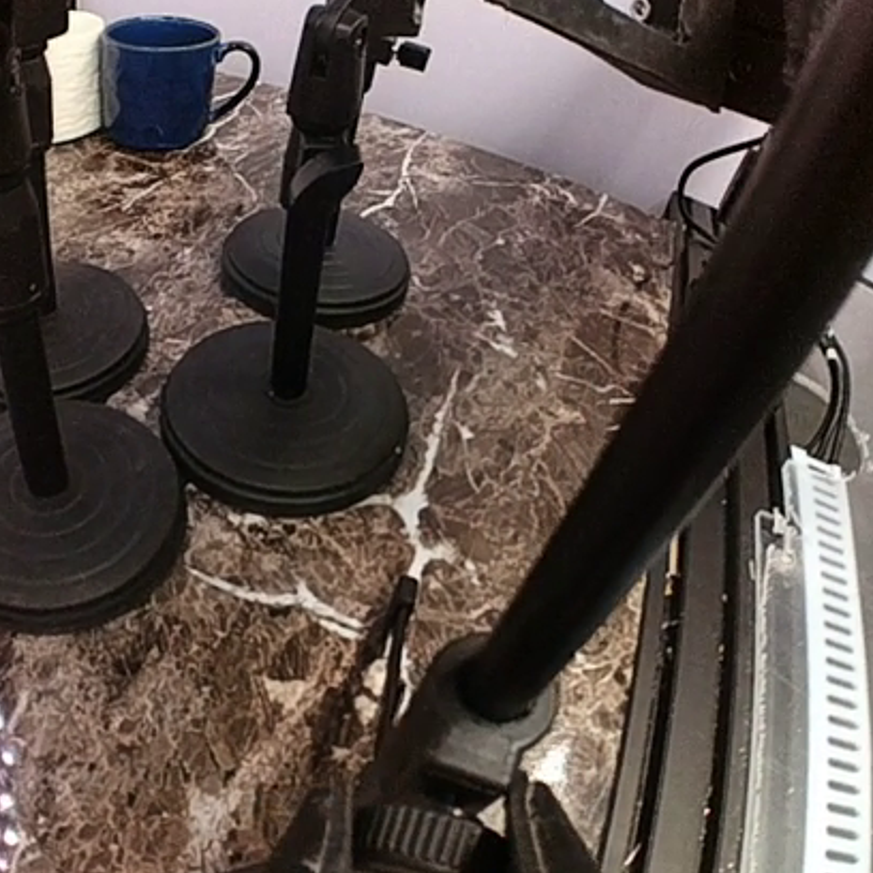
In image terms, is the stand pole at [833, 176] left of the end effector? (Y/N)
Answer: N.
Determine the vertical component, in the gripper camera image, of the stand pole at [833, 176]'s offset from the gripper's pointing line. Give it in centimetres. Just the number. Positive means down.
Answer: -8.5
